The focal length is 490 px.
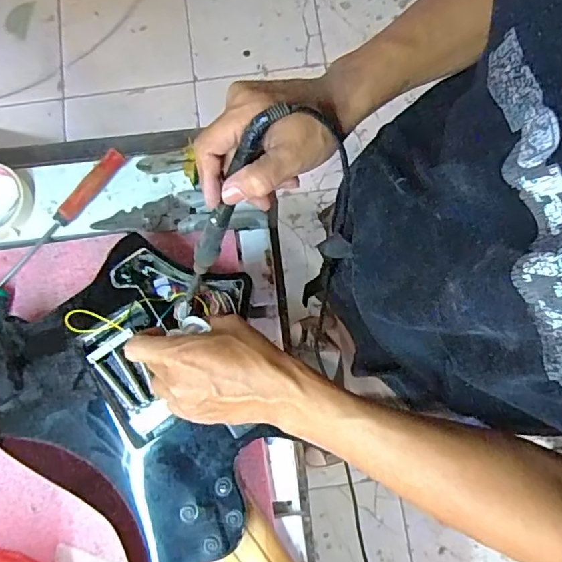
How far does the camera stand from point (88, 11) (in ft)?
4.71

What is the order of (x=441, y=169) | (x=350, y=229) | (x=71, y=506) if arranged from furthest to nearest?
(x=71, y=506) > (x=350, y=229) > (x=441, y=169)

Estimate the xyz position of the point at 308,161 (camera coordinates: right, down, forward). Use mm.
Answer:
(19, -86, 358)

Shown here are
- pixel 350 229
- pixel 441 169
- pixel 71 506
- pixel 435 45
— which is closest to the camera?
pixel 441 169

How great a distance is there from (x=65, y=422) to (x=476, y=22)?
483 mm

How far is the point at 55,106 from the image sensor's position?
4.593ft

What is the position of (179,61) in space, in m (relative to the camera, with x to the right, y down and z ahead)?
(-0.295, -0.636, 1.434)

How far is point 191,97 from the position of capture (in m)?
1.44

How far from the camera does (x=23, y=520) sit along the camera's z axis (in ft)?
1.59

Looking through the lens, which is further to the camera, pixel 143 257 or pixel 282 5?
pixel 282 5

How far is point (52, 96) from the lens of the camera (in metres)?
1.40

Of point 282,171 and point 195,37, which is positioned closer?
point 282,171

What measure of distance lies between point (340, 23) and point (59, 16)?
2.722 ft

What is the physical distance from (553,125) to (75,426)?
44.1cm

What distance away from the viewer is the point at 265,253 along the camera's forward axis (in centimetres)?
56.1

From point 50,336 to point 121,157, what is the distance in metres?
0.22

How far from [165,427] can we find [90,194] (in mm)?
273

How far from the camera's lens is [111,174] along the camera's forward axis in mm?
556

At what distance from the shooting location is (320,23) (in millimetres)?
1514

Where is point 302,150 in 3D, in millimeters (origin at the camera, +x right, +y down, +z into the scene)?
(15, -93, 352)

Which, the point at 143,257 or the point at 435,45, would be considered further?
the point at 143,257

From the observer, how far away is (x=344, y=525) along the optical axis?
123.8 cm

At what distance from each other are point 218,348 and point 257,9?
140.6cm
